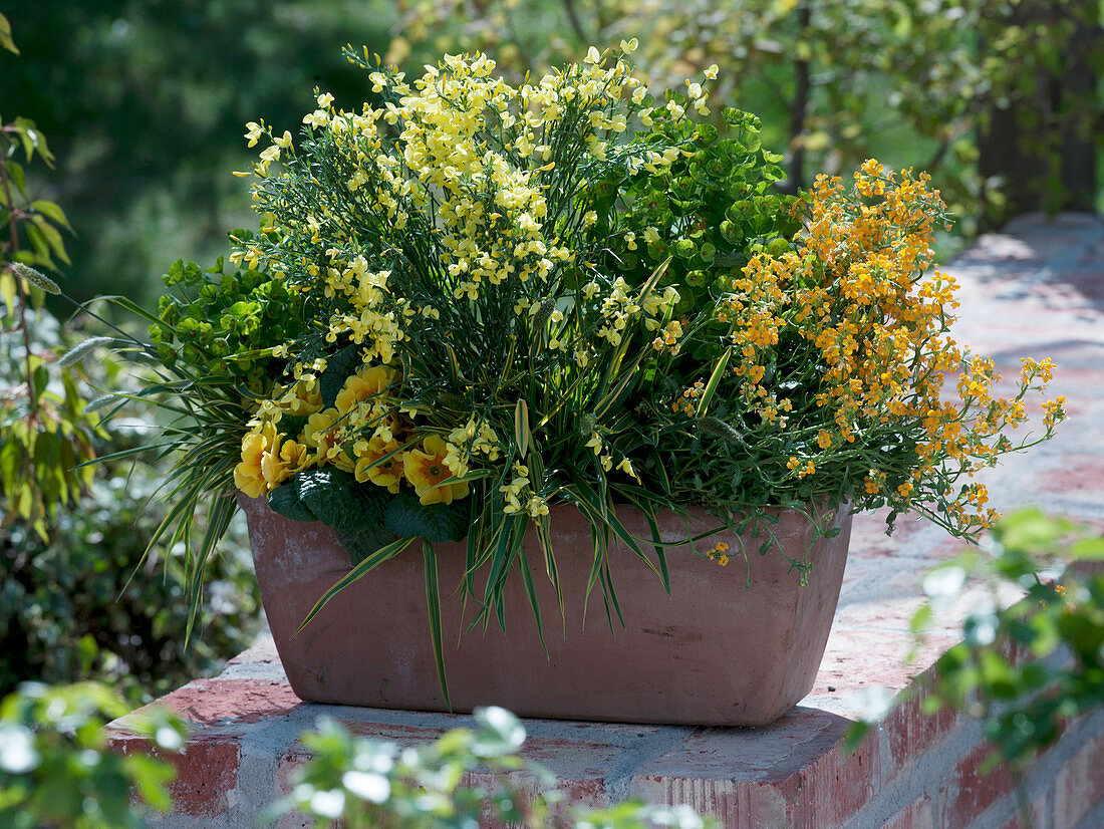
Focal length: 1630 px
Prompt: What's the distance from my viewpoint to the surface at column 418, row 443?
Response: ~1.295 meters

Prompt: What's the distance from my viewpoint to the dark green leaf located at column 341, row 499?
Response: ~1.289 meters

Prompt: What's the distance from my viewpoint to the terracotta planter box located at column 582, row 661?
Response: ~1.341 meters

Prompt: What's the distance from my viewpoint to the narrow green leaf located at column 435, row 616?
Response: ~1.302 meters

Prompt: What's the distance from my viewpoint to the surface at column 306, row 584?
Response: ~1.378 meters

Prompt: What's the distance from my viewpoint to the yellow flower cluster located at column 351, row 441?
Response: ~1.279 meters

